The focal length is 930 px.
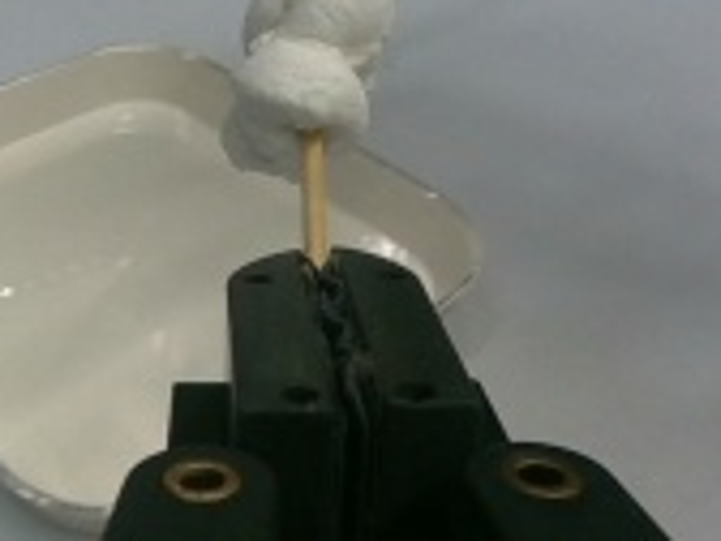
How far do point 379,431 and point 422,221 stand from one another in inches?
7.94

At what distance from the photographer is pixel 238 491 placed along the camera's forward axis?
70 millimetres

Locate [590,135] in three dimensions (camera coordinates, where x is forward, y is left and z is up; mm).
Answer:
(357, -82, 49)

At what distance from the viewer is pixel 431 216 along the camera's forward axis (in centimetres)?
27.6

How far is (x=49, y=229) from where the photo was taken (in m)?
0.261

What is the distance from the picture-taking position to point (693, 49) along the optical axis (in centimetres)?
42.5

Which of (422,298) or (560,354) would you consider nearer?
(422,298)

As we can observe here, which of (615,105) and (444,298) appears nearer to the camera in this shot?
(444,298)

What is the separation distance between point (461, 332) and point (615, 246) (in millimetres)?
71

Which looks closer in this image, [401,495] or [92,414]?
[401,495]

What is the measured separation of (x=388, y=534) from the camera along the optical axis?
80mm

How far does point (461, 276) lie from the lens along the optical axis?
0.264 m

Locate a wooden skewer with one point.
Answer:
(311, 195)

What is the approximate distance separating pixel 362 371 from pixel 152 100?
9.93 inches

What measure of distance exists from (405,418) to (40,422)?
15.5 cm

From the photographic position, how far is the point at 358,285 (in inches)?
3.94

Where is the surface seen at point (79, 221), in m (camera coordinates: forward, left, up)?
(0.266, 0.083, 0.015)

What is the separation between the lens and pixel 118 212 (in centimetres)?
27.2
